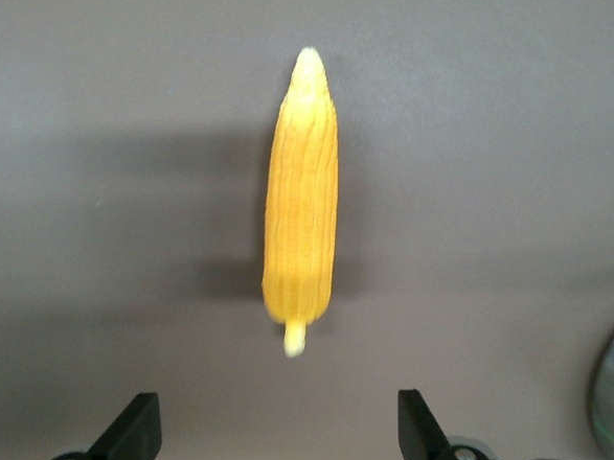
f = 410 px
Please give the three-axis offset from the jaws to the corn. Reply in plain English.
That's 0.8 centimetres right, 7.4 centimetres up and 10.1 centimetres forward.
